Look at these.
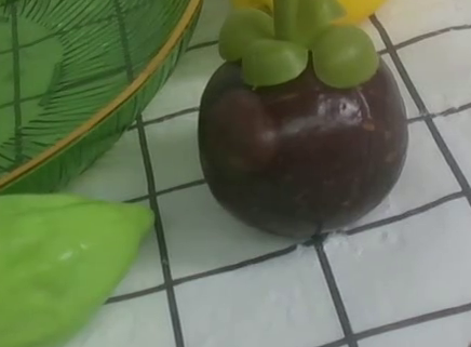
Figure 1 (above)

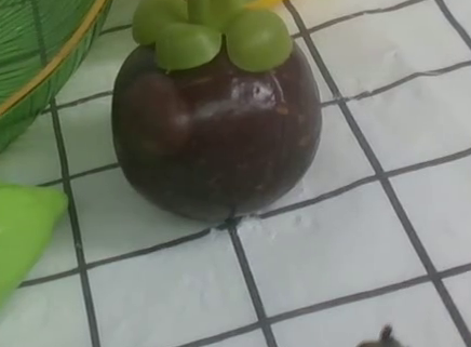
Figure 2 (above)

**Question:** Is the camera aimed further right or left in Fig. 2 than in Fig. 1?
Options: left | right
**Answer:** right

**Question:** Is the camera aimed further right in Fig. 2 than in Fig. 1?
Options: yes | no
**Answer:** yes

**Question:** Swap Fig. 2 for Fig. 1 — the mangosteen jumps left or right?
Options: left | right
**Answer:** right

